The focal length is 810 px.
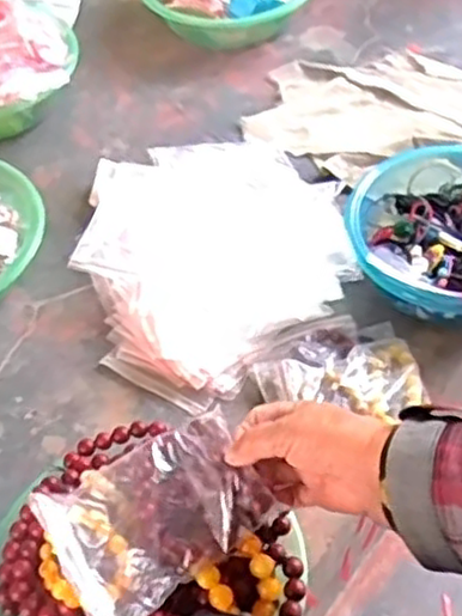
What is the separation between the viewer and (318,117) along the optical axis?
1034 mm

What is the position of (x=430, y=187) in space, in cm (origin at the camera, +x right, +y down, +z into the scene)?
(23.0, -13.8, 94.1)

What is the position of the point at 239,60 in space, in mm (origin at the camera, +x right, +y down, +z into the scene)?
(14, -337, 1140)

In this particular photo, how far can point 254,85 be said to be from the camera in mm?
1091

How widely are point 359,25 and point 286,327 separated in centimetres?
59.1

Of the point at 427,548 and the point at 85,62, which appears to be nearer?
the point at 427,548

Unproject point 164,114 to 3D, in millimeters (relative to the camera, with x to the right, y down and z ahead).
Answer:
(-85, -248, 1075)

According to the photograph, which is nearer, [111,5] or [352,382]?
[352,382]

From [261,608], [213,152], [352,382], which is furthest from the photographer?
[213,152]

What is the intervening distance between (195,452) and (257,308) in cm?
27.6

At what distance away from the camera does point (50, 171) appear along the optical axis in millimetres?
1015

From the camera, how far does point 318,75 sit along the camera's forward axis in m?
1.094

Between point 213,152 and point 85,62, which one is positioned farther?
point 85,62

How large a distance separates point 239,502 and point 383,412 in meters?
0.222

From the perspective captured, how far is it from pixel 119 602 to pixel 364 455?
191 millimetres

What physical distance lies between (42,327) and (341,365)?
0.313 m

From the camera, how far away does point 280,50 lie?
1.154 metres

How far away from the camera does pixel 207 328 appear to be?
2.625ft

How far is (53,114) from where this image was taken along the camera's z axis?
3.553ft

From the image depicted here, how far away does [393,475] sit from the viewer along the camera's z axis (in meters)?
0.459

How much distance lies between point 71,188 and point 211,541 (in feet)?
1.818

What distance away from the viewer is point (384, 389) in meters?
0.743

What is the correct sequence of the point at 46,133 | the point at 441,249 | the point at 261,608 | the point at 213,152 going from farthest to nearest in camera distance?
the point at 46,133 → the point at 213,152 → the point at 441,249 → the point at 261,608
